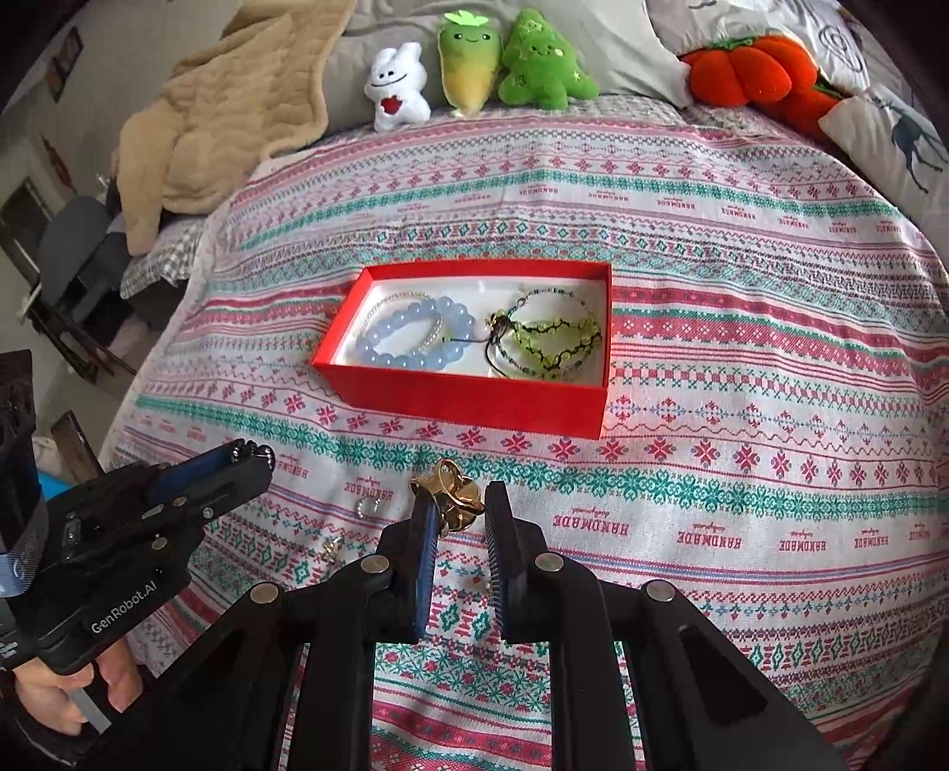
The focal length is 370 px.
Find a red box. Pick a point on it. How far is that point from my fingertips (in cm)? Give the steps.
Where the fingertips would meet: pixel (467, 500), depth ~ 12.9 cm
Red box: pixel (469, 400), depth ~ 20.7 cm
Ahead = object depth - fingertip depth = 20.7 - 12.9 = 7.8 cm
Right of the fingertips ~ 0.2 cm
Down from the fingertips ~ -3.7 cm
Total distance = sqrt(ahead**2 + right**2 + down**2) = sqrt(7.8**2 + 0.2**2 + (-3.7)**2) = 8.6 cm
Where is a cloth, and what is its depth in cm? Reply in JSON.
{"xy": [766, 464], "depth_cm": 15.9}
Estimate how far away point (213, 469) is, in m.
0.16
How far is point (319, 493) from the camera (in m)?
0.24
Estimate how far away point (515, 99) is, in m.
0.46
